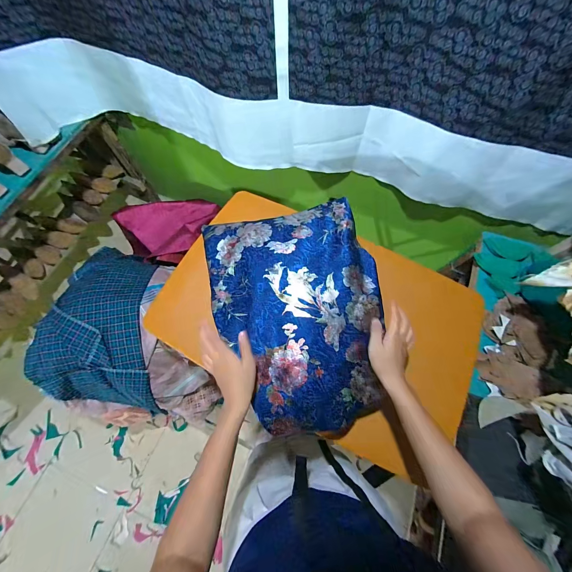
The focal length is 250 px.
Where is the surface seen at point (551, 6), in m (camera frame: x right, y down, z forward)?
(0.435, -0.458, 0.415)

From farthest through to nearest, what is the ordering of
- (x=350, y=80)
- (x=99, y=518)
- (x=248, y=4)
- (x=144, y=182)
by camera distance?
(x=144, y=182)
(x=99, y=518)
(x=350, y=80)
(x=248, y=4)

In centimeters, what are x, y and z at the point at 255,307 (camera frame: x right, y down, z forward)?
(-5.6, 4.1, 47.0)

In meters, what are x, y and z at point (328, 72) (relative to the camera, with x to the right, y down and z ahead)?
(0.102, -0.507, 0.602)

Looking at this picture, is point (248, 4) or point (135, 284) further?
point (135, 284)

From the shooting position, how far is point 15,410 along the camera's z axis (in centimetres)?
124.5

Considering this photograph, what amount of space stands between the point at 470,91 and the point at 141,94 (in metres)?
1.009

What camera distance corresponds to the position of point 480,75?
522 mm

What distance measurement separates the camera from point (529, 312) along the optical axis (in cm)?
70.4

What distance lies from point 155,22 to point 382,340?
0.945 m

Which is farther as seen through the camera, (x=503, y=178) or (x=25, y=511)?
(x=25, y=511)

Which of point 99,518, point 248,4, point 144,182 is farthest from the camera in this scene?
point 144,182

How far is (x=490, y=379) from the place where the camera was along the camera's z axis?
0.666 metres

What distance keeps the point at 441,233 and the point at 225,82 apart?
88.7 cm

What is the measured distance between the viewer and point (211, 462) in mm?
350

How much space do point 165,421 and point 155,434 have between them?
74mm

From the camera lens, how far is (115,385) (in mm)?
747

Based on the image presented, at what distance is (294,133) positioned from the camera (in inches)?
31.02

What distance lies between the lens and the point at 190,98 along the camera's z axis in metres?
0.798

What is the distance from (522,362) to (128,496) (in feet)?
5.147

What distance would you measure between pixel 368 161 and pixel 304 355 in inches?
27.68

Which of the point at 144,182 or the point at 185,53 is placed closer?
the point at 185,53

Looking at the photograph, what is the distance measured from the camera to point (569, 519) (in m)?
0.538
